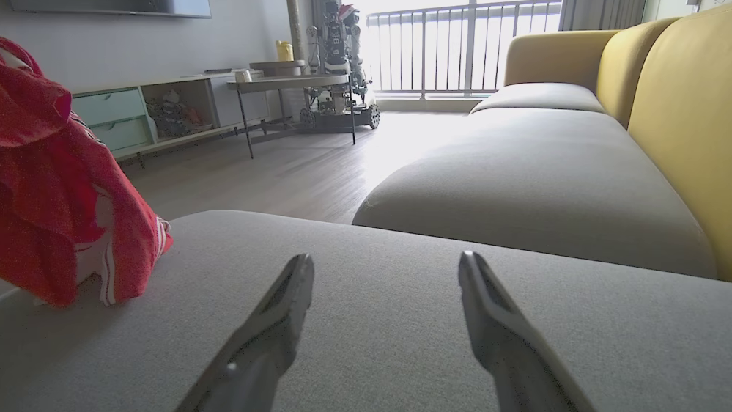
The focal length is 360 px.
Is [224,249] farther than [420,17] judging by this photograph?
No

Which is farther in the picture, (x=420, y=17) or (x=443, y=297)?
(x=420, y=17)

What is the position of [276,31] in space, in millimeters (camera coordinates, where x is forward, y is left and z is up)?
(3150, 765, 1505)

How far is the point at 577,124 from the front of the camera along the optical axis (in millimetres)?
1027

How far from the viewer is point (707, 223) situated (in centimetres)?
53.0

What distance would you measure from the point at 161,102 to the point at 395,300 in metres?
2.534

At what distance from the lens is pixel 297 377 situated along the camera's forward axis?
244mm

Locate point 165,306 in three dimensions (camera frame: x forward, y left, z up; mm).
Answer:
(333, 180, -90)

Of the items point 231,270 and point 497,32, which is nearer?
point 231,270

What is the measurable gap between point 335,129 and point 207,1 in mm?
1223

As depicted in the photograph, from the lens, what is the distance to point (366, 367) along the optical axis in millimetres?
247

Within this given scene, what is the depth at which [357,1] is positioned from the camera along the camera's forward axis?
349.1cm

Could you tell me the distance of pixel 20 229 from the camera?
341mm

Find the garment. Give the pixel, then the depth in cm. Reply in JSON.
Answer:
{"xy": [34, 174], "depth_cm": 32.2}

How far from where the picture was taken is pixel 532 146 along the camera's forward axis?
0.838m

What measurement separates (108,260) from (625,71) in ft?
5.362

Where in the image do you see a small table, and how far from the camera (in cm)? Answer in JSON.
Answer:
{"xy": [291, 83], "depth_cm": 223.8}

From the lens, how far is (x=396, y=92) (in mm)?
3681

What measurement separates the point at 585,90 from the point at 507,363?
6.987ft
